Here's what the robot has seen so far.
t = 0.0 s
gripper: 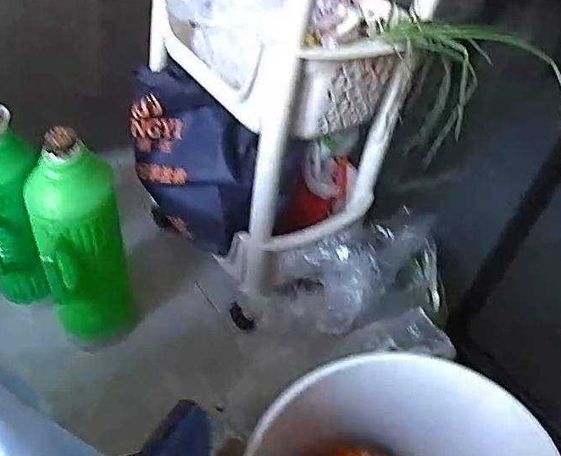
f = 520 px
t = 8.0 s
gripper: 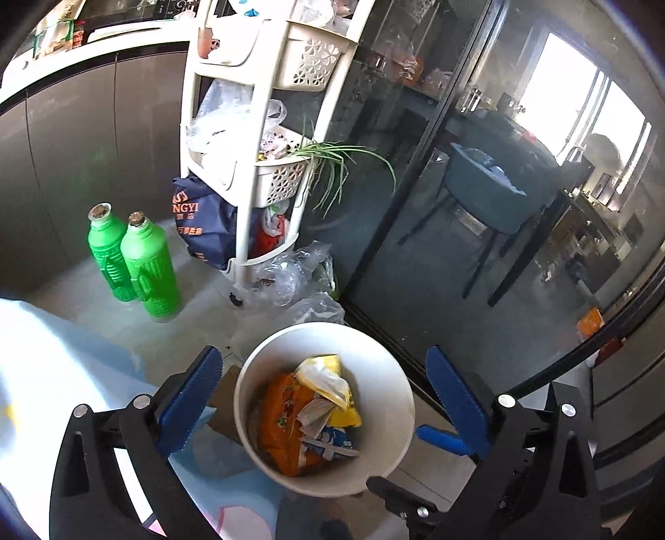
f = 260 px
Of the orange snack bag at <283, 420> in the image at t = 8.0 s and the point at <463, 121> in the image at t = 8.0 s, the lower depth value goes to the orange snack bag at <283, 420> in the image at t = 8.0 s.
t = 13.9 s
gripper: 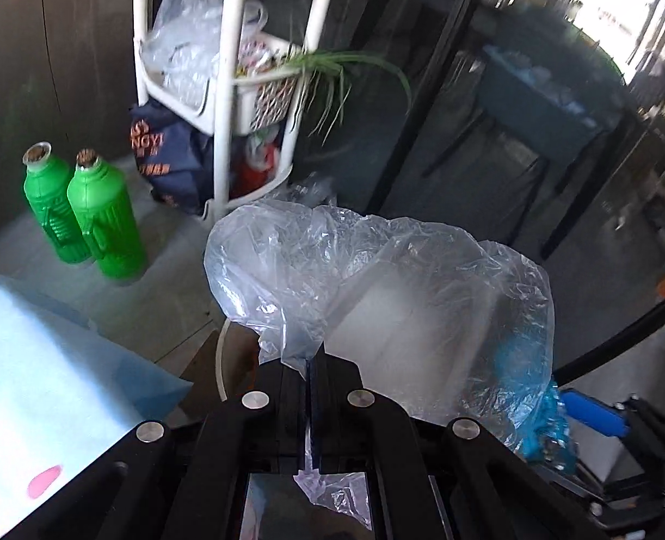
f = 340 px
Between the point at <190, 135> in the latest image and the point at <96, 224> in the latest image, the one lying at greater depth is the point at <190, 135> in the latest image.
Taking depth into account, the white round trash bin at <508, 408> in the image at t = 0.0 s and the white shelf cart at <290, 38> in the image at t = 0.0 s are 40 centimeters apart.
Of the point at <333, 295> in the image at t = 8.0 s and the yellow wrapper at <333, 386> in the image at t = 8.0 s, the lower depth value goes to the yellow wrapper at <333, 386> in the image at t = 8.0 s.
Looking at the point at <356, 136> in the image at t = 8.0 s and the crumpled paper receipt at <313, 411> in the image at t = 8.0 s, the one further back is the point at <356, 136> in the image at t = 8.0 s.
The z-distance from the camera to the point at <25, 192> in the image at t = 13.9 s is 47 centimeters.
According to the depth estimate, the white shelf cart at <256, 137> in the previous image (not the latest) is 40 centimeters from the camera.
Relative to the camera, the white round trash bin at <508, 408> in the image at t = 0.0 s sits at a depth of 29 centimeters.
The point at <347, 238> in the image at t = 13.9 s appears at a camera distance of 16 centimeters.
